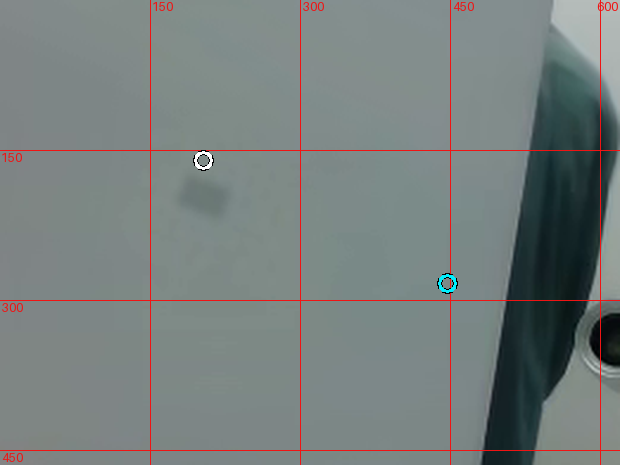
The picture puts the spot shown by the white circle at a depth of 939 mm.
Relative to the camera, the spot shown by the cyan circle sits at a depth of 947 mm.
